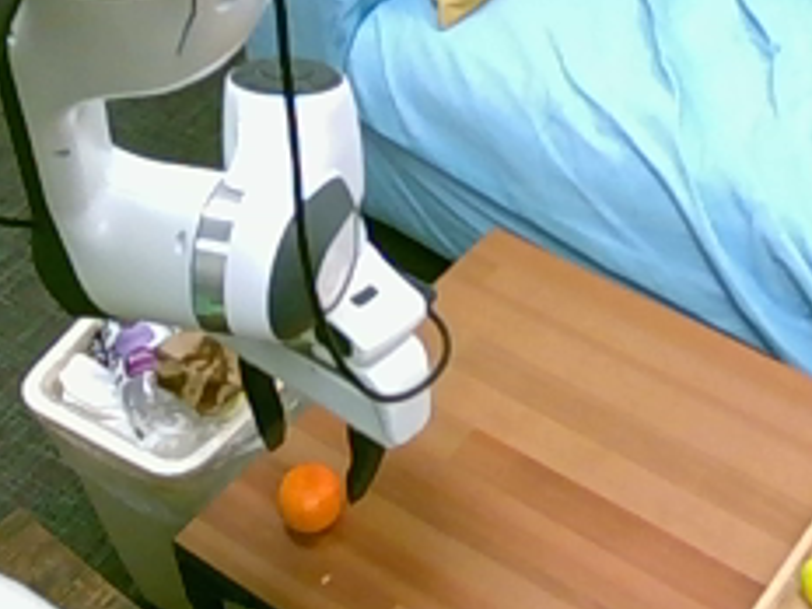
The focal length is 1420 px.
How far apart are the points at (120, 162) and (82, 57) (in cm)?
19.4
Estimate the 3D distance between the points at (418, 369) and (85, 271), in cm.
24.0
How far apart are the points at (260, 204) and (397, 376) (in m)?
0.180
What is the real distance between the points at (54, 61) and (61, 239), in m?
0.168
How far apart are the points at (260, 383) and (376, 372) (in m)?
0.162
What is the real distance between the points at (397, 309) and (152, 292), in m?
0.179
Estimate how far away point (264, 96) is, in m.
0.836
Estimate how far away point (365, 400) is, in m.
0.967
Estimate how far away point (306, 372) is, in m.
0.997
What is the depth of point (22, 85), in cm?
69.2
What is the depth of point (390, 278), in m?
0.947
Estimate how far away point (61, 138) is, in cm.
72.0
